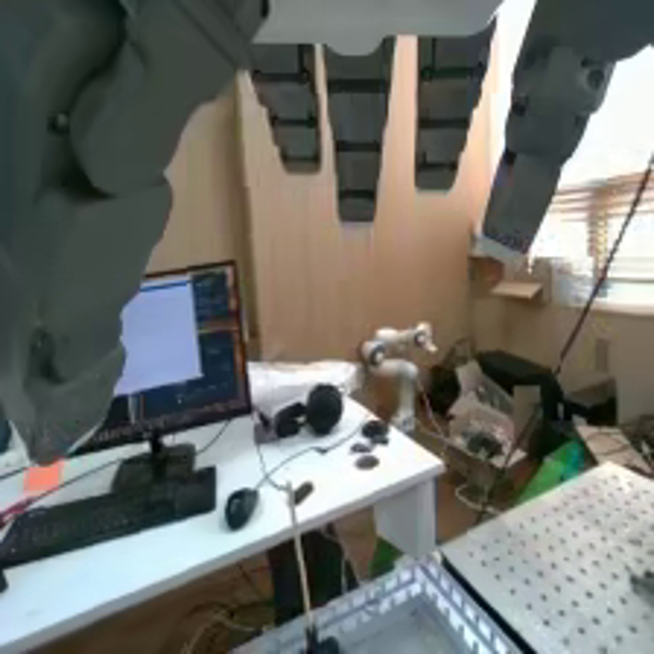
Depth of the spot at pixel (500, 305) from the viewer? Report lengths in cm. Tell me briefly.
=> Estimated at 326.5 centimetres.
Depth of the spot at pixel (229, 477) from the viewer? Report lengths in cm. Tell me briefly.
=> Estimated at 99.0 centimetres.
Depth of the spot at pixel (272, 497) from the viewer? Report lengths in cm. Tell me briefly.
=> Estimated at 88.9 centimetres.
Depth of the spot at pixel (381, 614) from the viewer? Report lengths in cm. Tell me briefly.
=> Estimated at 67.2 centimetres.
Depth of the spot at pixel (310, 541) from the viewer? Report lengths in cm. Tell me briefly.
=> Estimated at 110.2 centimetres.
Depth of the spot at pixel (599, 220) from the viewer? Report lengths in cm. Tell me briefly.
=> Estimated at 259.6 centimetres.
